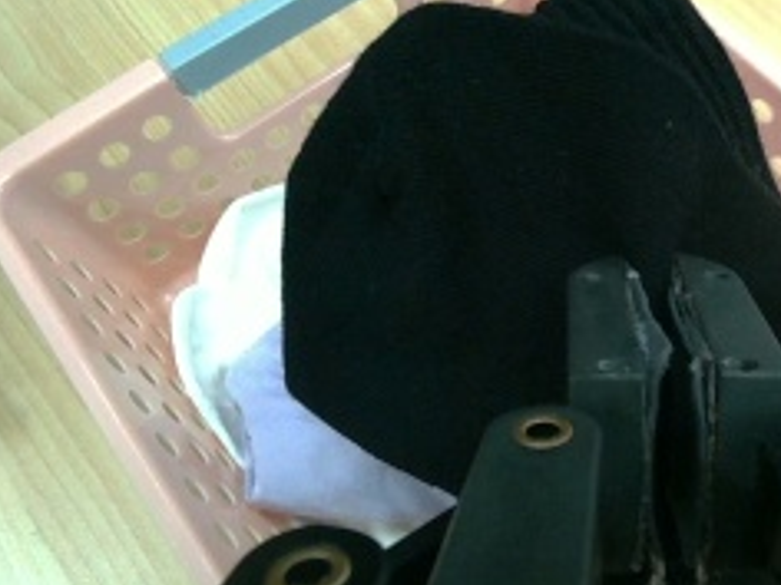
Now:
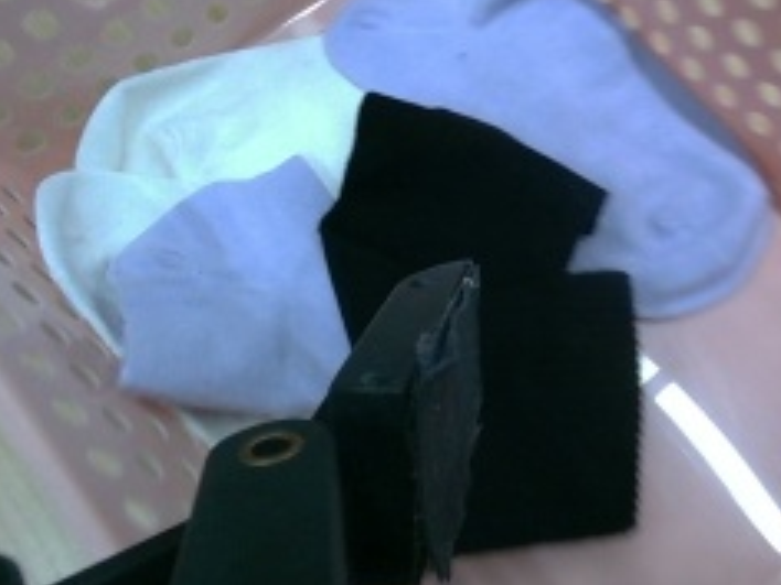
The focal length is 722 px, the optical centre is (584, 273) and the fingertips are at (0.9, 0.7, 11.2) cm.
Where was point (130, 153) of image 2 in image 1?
[242, 262]
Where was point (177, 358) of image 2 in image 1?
[296, 473]
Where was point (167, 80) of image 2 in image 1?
[276, 197]
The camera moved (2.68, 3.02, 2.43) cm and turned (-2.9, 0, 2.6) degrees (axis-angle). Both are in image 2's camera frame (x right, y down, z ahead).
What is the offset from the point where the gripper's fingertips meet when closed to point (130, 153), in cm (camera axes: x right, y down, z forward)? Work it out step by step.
In image 1: (242, 262)
Lens distortion: small
Without the rotation = (242, 262) rotated by (2.9, 0, -2.6) degrees = (241, 241)
Shift in x = 241 - 130 = 111 px
Pixels from centre = 241 - 584 = -343 px
Depth = (focal length · move right - pixels from centre · move ahead) / shift = (722 · 2.68 - (-343) · 2.43) / 111 = (1934.96 - (-833.49)) / 111 = 2768.45 / 111 = 24.9 cm
Right of the camera ≈ -15.8 cm
Down from the camera ≈ -4.2 cm
From the fingertips = (right, down, depth) - fingertips = (-15.8, -4.2, 24.9) - (0.9, 0.7, 11.2) = (-16.7, -4.9, 13.7) cm
Between the fingers? no
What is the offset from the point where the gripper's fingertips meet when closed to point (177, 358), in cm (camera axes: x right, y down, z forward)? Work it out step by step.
In image 1: (296, 473)
Lens distortion: small
Without the rotation = (296, 473) rotated by (2.9, 0, -2.6) degrees = (308, 447)
Shift in x = 308 - 177 = 131 px
Pixels from centre = 308 - 584 = -276 px
Depth = (focal length · move right - pixels from centre · move ahead) / shift = (722 · 2.68 - (-276) · 2.43) / 131 = (1934.96 - (-670.68)) / 131 = 2605.64 / 131 = 19.9 cm
Right of the camera ≈ -11.4 cm
Down from the camera ≈ 2.4 cm
From the fingertips = (right, down, depth) - fingertips = (-11.4, 2.4, 19.9) - (0.9, 0.7, 11.2) = (-12.3, 1.7, 8.7) cm
Between the fingers? no
